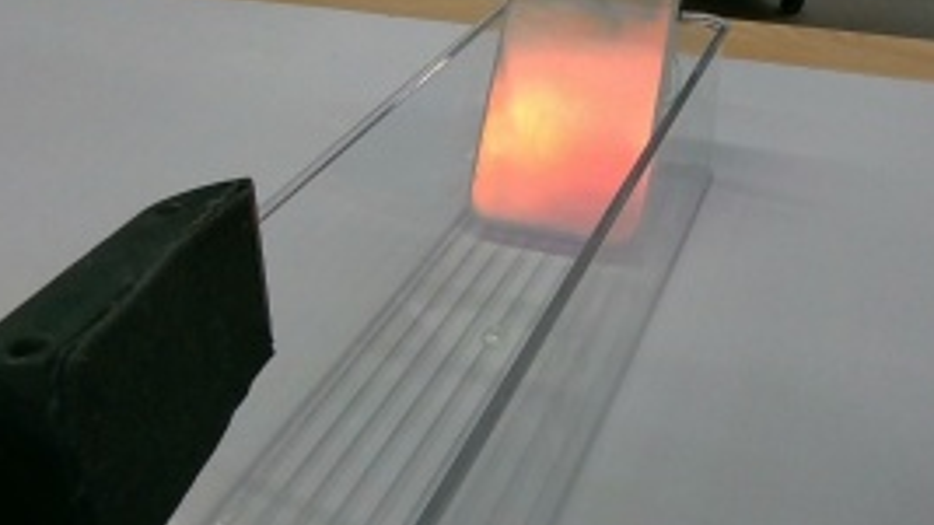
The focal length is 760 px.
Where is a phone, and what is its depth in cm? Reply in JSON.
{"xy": [582, 78], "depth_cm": 30.6}
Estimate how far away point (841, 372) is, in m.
0.241
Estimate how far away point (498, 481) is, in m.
0.160
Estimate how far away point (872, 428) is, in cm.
22.4
